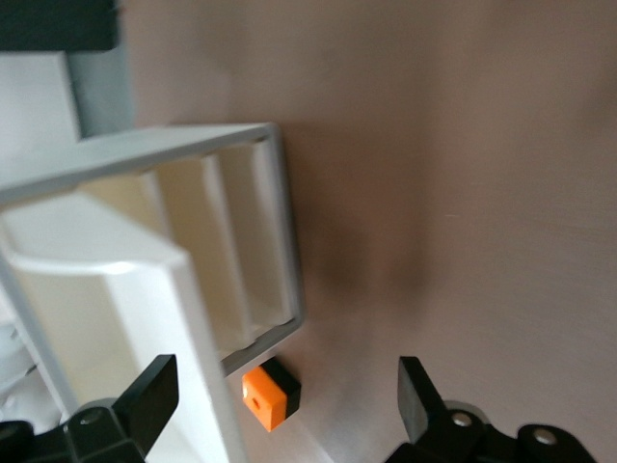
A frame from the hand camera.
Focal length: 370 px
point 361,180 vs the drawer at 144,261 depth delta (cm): 13.6
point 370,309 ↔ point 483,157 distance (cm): 21.3
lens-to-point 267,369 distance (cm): 63.0
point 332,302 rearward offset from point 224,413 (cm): 18.5
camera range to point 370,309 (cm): 42.3
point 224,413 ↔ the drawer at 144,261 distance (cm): 13.7
